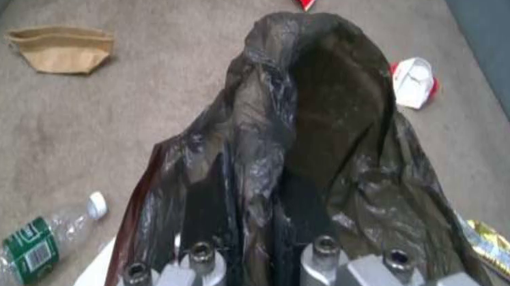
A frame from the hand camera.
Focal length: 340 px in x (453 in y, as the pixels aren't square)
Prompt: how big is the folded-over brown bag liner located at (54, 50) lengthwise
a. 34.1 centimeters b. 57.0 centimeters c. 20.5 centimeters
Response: c. 20.5 centimeters

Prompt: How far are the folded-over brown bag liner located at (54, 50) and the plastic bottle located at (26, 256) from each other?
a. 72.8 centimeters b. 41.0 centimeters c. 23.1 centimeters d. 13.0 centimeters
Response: b. 41.0 centimeters

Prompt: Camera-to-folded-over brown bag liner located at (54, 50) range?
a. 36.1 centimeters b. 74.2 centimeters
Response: b. 74.2 centimeters

